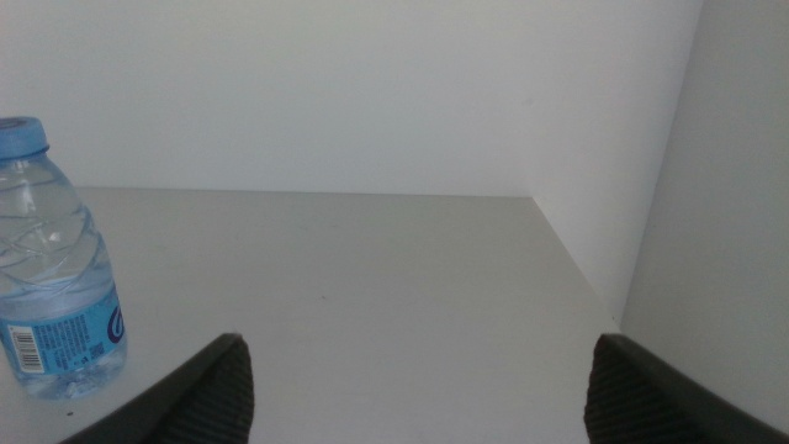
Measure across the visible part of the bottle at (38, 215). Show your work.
Real size ~ 16.5 cm
Endpoints: (19, 117), (74, 395)
Size in pixels = sqrt((74 - 19)**2 + (395 - 117)**2) = 283 px
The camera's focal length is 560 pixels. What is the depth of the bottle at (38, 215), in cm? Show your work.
Depth = focal length * real size / size in pixels = 560 * 16.5 / 283 = 32.7 cm
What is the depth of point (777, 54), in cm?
48.7
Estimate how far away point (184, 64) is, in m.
0.574
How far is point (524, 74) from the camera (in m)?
0.612
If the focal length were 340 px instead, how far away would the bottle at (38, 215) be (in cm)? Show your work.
Depth = focal length * real size / size in pixels = 340 * 16.5 / 283 = 19.8 cm
